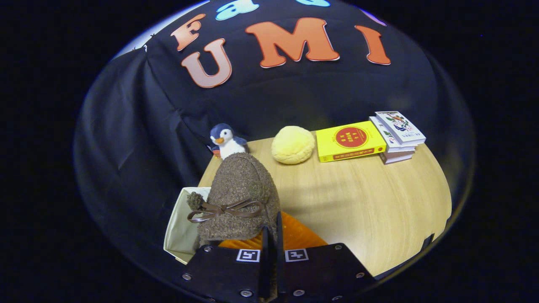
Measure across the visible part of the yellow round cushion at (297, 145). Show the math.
Physical size ≈ 16.4 cm
Edge pixels: (271, 145), (315, 145)
Size in the image = 315 − 271 = 44 px
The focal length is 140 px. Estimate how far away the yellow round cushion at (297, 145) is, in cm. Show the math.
Depth = focal length × physical size ÷ size in the image = 140 × 16.4 ÷ 44 = 52.2 cm
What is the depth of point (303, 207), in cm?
39.6
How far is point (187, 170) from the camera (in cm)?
85.5
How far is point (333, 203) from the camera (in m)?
0.372
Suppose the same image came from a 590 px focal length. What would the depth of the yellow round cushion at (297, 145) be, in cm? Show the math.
Depth = focal length × physical size ÷ size in the image = 590 × 16.4 ÷ 44 = 219.9 cm
